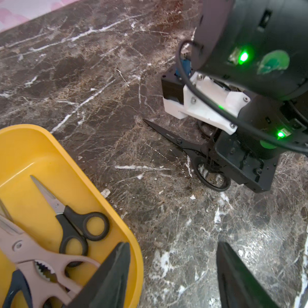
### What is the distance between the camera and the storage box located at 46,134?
Approximately 8.9 in

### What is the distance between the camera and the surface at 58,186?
Approximately 10.4 in

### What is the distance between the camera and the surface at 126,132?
Approximately 11.7 in

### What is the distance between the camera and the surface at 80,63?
Approximately 14.4 in

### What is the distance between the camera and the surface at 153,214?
Approximately 9.5 in

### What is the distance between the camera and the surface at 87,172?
Approximately 10.7 in

